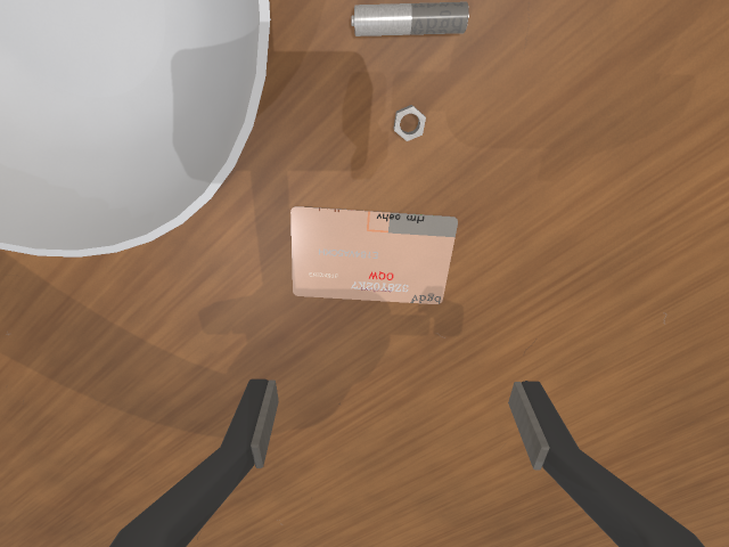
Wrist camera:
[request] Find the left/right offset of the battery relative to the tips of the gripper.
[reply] right: 0.008 m
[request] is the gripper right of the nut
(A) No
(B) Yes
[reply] (A)
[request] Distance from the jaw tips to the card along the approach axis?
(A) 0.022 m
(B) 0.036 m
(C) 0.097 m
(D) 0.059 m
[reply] (C)
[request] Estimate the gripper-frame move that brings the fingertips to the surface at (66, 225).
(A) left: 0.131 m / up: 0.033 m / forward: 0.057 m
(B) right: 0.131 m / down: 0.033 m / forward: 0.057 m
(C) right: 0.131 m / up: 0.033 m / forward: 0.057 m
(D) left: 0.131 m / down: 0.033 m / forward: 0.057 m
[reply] (A)
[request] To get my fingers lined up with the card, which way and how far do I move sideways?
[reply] left: 0.007 m
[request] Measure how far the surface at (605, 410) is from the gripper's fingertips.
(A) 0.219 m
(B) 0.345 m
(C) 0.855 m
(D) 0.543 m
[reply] (A)
